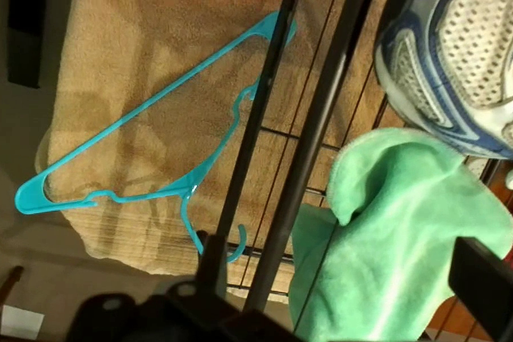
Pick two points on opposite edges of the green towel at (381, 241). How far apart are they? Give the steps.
Real size ≈ 15.7 cm
Endpoints: (301, 318), (462, 165)
Size in the image = √((462 − 301)² + (318 − 165)²) = 222 px
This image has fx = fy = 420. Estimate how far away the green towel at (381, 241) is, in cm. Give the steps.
Distance from the camera = focal length × real size / size in the image = 420 × 15.7 / 222 = 29.7 cm
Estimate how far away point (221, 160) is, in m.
0.575
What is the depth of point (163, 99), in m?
0.534
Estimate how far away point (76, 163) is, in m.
0.547
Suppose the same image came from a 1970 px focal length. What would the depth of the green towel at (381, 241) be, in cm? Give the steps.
Distance from the camera = focal length × real size / size in the image = 1970 × 15.7 / 222 = 139.3 cm
